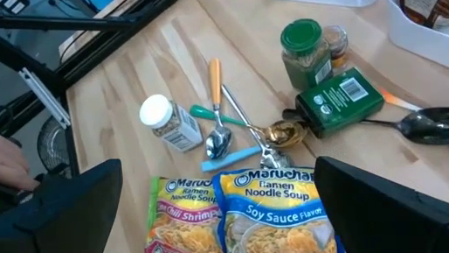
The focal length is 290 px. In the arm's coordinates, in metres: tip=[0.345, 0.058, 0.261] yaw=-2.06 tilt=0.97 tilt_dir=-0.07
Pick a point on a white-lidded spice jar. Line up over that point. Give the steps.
White-lidded spice jar: pixel (167, 122)
Where the gripper would land: (328, 237)
Offset right in the picture ≈ -0.157 m
Offset up in the picture ≈ 0.142 m
Picture right, in the arm's axes = (cos(yaw), sin(yaw)) = (cos(-2.06), sin(-2.06)) = (-0.470, -0.883)
Picture up, in the arm's axes = (-sin(yaw), cos(yaw)) = (0.883, -0.470)
Move = offset right · picture right + offset up · picture up = -0.157 · (-0.470, -0.883) + 0.142 · (0.883, -0.470) = (0.199, 0.072) m
Target = tip + move = (0.345, 0.058) + (0.199, 0.072) = (0.544, 0.130) m
Distance to move = √(0.199² + 0.072²) = 0.212 m
Lined up already (within 0.02 m)? 0.212 ≥ 0.02, so no
